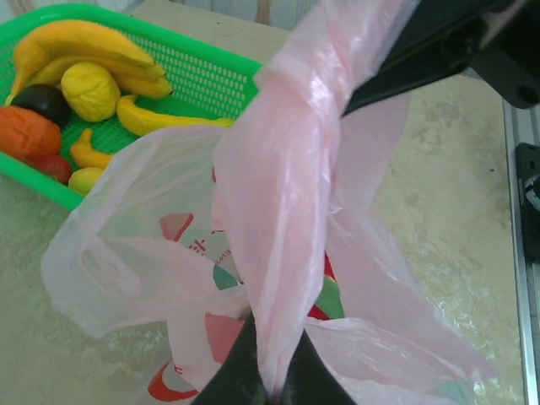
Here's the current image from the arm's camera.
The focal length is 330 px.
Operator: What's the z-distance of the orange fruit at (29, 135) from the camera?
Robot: 14.3 inches
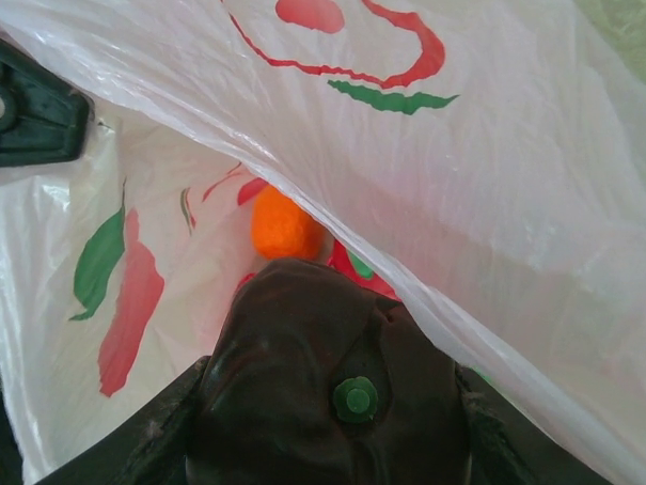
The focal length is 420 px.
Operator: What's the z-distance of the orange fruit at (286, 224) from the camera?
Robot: 11.0 inches
